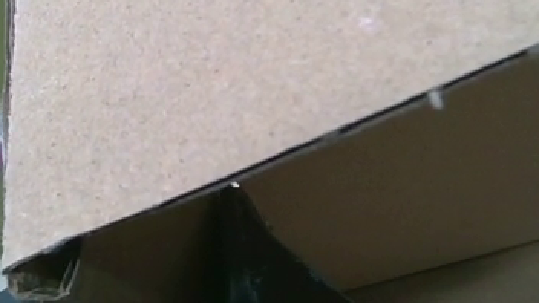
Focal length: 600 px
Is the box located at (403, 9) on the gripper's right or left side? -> right
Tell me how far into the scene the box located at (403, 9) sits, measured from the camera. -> approx. 6.9 cm
